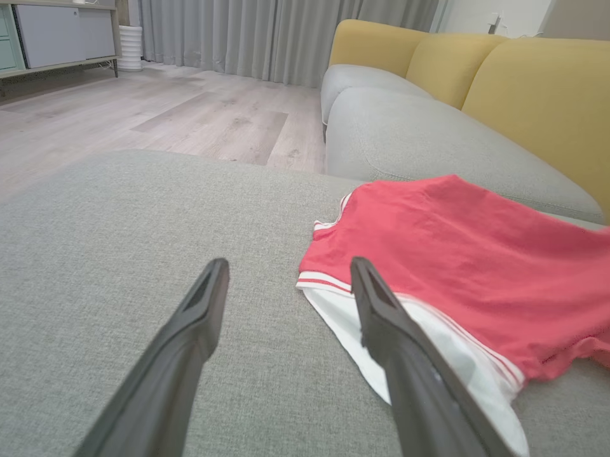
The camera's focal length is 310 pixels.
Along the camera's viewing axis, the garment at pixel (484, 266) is 26.5cm out.
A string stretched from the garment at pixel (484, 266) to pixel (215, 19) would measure 382.7cm.
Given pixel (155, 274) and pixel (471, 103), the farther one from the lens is pixel (471, 103).
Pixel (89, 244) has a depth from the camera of 24.5cm.
